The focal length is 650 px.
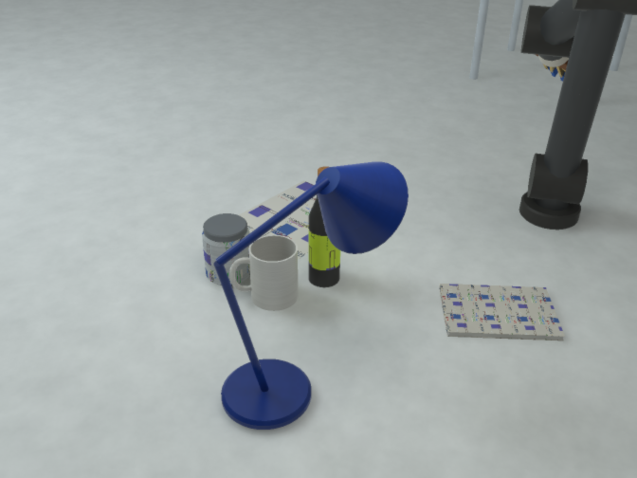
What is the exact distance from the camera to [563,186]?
136.2 centimetres

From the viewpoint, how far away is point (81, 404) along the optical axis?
98.7 centimetres

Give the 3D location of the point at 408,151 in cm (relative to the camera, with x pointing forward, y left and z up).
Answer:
(172.1, -23.6, 23.1)

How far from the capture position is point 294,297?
3.875 ft

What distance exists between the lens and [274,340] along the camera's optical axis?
110.6cm

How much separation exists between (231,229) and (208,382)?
0.952 ft

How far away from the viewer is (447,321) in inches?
44.71

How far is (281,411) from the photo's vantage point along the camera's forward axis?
955 millimetres

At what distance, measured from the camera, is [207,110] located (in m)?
1.927

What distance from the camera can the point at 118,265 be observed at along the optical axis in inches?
50.49

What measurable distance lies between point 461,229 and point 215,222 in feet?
1.757

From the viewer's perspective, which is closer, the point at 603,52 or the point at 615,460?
the point at 615,460

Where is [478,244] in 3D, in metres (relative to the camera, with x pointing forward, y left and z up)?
(1.357, -0.333, -0.011)

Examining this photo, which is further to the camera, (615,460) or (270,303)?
(270,303)

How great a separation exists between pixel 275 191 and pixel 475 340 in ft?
2.067

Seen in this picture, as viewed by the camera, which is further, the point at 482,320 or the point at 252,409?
the point at 482,320

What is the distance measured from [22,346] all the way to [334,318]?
1.701ft
